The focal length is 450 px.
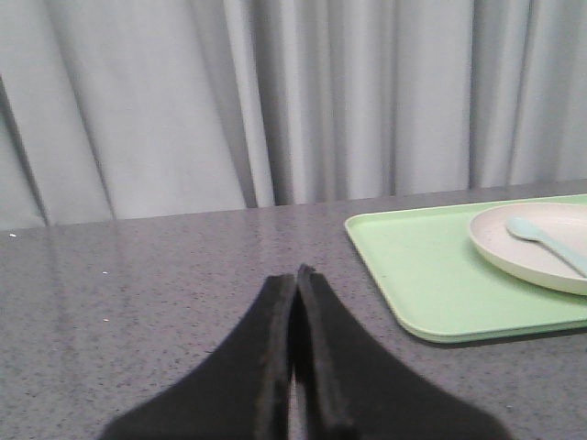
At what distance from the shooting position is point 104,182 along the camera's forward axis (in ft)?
2.154

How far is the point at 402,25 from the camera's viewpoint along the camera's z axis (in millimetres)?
643

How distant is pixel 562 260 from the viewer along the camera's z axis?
444 mm

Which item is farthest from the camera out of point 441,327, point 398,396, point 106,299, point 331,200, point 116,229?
point 331,200

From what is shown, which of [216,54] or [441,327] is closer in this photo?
[441,327]

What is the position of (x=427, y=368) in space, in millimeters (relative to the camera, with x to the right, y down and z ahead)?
(96, 121, 324)

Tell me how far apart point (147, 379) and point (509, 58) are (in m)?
0.622

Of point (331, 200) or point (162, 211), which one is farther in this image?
point (331, 200)

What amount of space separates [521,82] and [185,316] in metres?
0.577

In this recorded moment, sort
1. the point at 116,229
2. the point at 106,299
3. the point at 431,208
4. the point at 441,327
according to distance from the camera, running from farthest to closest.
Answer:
the point at 116,229, the point at 431,208, the point at 106,299, the point at 441,327

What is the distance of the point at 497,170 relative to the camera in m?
0.710

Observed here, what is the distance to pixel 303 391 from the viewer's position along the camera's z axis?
3.75 inches

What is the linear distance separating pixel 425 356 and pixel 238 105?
44.1cm

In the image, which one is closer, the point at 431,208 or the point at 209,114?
the point at 431,208

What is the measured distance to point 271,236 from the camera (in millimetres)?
573

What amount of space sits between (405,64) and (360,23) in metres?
0.094

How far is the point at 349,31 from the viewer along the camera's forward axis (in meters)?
0.629

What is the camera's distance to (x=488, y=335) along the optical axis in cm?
34.0

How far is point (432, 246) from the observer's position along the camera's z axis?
511 millimetres

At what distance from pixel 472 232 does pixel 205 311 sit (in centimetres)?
28.9

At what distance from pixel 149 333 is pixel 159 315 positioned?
2.6 cm

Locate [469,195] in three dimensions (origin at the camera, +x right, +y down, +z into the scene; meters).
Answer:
(0.263, -0.006, 0.679)

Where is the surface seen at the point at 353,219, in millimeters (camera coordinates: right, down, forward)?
(76, 26, 578)
